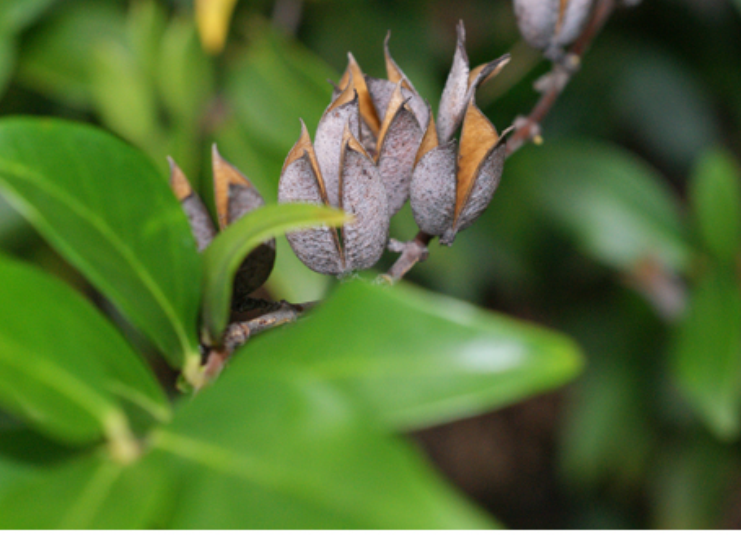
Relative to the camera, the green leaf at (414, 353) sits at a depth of 0.103 m.
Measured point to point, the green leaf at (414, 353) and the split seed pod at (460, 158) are 0.022 m apart.
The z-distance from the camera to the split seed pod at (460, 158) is 0.118 m.
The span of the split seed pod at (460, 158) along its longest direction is 0.020 m.
